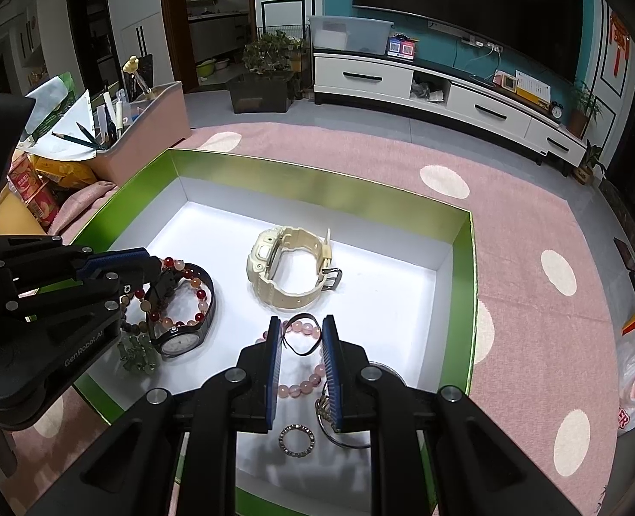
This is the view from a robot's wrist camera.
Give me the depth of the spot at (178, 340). 0.154 m.
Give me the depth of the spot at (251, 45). 1.311 m.
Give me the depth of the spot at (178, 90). 0.318 m.
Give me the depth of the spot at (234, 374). 0.077 m.
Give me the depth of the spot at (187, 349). 0.166 m.
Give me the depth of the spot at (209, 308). 0.178 m.
